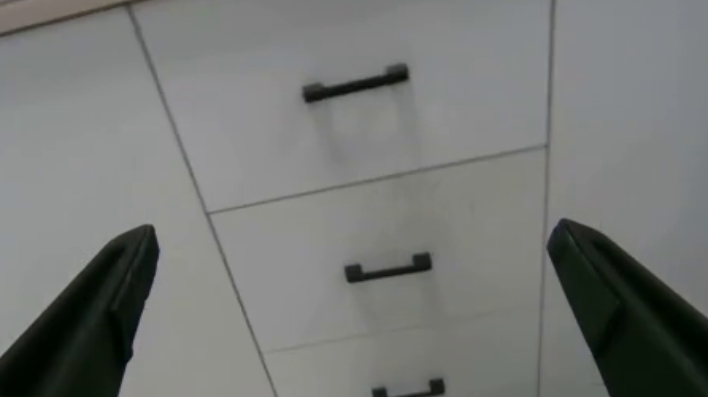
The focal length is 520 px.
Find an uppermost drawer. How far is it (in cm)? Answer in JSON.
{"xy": [250, 40], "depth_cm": 48.7}
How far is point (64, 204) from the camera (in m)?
0.579
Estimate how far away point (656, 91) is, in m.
0.517
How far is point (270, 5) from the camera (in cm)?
47.1
